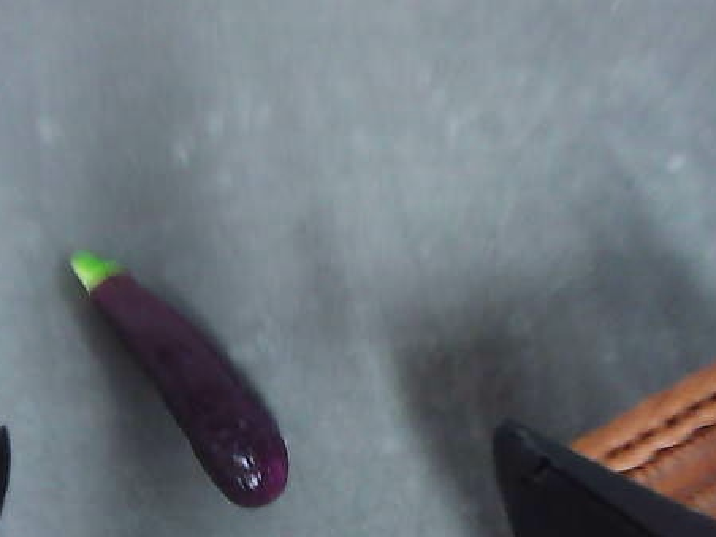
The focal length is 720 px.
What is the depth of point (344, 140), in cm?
47.1
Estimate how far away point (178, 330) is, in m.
0.382
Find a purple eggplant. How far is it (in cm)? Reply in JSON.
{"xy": [230, 428], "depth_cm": 35.9}
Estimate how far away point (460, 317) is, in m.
0.432
